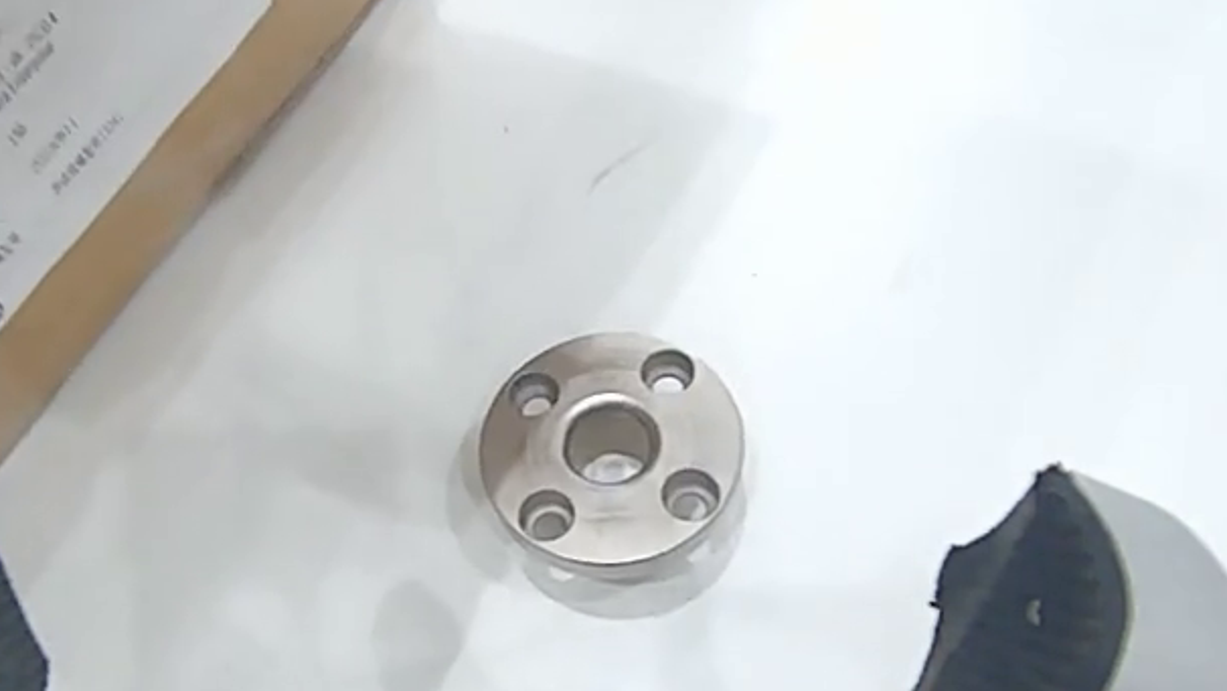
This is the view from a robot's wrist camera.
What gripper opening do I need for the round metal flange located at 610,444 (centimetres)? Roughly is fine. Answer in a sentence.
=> The round metal flange located at 610,444 measures 6 centimeters across.
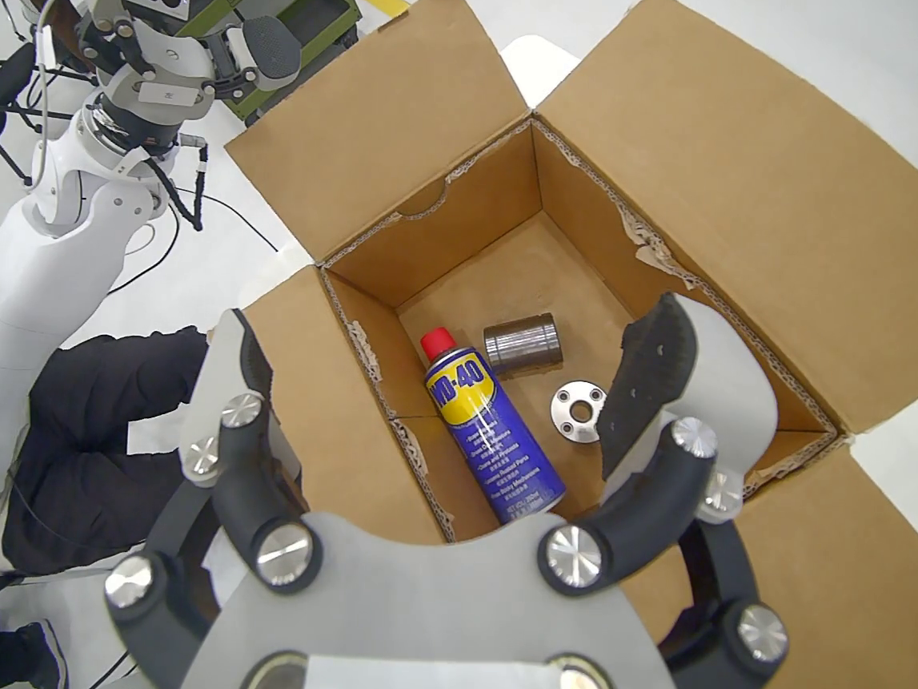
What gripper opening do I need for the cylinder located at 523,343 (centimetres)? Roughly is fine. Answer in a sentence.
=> The cylinder located at 523,343 measures 5 centimeters across.
